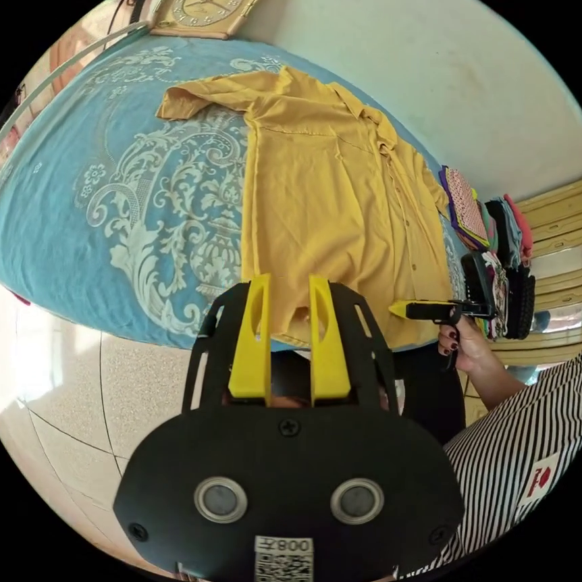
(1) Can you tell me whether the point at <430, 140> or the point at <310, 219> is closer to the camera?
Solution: The point at <310, 219>.
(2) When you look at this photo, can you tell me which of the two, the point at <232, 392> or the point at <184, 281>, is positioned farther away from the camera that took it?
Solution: The point at <184, 281>.
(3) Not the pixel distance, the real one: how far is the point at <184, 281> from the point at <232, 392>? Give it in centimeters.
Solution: 21.6 centimeters.
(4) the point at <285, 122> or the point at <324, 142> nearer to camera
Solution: The point at <285, 122>.
